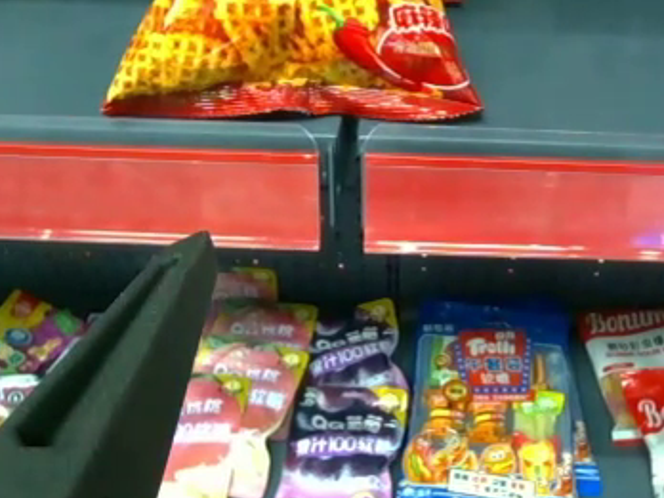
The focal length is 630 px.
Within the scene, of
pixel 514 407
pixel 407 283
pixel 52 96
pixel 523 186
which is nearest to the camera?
pixel 523 186

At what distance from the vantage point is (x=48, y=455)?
7.7 centimetres

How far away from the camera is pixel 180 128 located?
249 mm

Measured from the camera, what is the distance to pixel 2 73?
12.19 inches

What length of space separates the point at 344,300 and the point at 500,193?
0.484 meters

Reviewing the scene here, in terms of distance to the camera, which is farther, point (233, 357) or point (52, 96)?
point (233, 357)

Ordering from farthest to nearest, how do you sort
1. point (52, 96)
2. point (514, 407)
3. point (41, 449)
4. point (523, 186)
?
point (514, 407), point (52, 96), point (523, 186), point (41, 449)

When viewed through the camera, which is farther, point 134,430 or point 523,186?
point 523,186

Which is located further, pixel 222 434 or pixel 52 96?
pixel 222 434

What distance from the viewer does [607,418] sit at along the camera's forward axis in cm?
59.1

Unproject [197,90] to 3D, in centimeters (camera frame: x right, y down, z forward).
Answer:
(-5.0, -6.0, 25.2)

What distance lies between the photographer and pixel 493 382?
0.589 meters

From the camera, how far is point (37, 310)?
0.735 metres

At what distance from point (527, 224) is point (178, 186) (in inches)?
5.28

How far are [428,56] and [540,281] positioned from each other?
0.503 m

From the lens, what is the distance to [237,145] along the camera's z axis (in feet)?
0.804

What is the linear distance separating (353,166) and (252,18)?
0.064m

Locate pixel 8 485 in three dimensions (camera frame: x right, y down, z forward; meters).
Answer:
(-0.036, 0.026, 0.074)

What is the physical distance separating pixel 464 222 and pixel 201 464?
0.407m

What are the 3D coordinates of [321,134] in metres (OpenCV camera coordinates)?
(-0.003, -0.043, 0.247)

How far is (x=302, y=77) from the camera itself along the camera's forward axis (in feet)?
0.816

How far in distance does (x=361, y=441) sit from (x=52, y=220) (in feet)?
1.244

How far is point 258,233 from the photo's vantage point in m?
0.251
